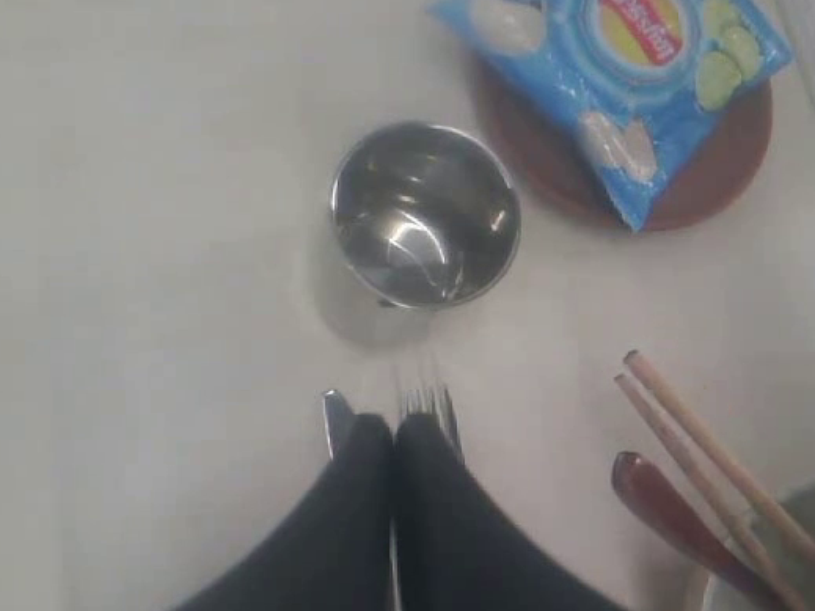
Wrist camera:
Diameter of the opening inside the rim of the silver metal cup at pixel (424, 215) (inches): 2.4
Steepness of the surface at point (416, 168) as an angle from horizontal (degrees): 76
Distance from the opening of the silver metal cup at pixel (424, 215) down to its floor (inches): 2.9
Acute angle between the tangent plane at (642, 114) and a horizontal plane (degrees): 31
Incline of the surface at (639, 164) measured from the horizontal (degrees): 17
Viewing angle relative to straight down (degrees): 19
